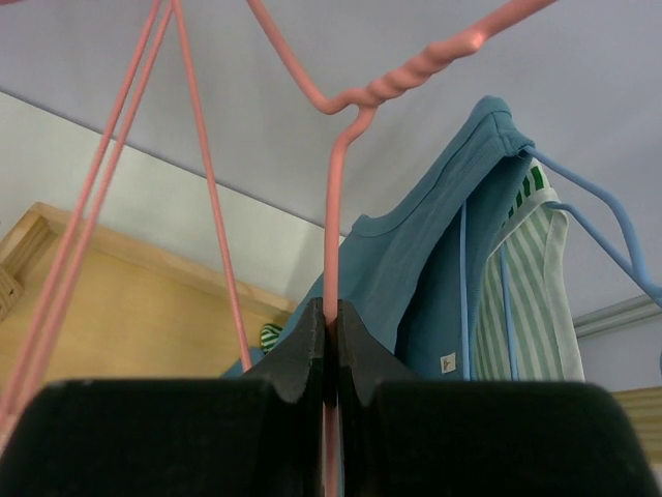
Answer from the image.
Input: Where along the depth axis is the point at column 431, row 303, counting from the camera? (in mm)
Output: Approximately 293 mm.
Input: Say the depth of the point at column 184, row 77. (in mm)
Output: I'd estimate 485 mm.
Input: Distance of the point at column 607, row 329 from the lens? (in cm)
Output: Roughly 68.5 cm from the viewpoint.
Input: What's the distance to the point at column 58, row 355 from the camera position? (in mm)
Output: Depth: 465 mm.
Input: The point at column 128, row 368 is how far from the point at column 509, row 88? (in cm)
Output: Roughly 52.7 cm.
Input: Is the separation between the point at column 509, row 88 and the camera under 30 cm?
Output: No
